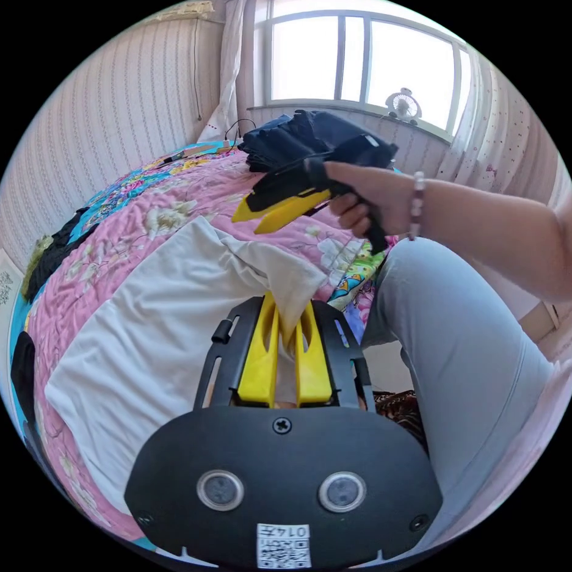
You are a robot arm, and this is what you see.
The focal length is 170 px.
Input: Using depth, how far is the surface at <422, 413> from the surface at <219, 262>?
Output: about 49.0 centimetres
Input: If I drew a straight line from the surface at <343, 273> to the surface at <249, 162>, how long would it be?
Output: about 68.7 centimetres
Input: What's the distance to the surface at <219, 262> from the camera position?
Output: about 32.6 centimetres
Input: How far does the surface at <249, 162> lie from the point of view of this shot?
Output: about 66.8 centimetres
Input: If I'm looking through this camera, how far away is the surface at <205, 232>?
Output: about 38.0 centimetres
Input: How far from the surface at <339, 357> is the surface at <212, 197>?
Output: about 63.9 centimetres
Input: Quick one: the surface at <339, 357> or the surface at <343, 273>, which is farther out from the camera?
Output: the surface at <343, 273>
Input: What's the depth of the surface at <422, 413> in this frame?
Output: about 20.2 centimetres
